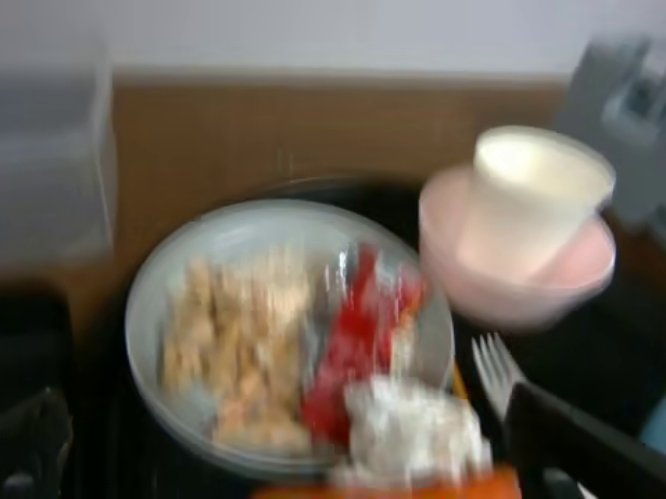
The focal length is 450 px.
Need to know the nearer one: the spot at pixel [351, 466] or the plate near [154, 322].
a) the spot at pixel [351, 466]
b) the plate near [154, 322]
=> a
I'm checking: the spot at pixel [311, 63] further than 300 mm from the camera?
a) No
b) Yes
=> b
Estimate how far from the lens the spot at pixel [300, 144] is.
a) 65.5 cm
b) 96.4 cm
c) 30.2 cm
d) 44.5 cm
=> d
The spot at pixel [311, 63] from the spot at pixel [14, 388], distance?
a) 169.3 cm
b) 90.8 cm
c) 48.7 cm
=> c
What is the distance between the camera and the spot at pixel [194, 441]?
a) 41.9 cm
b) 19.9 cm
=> b
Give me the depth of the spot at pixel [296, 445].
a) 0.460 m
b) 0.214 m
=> b
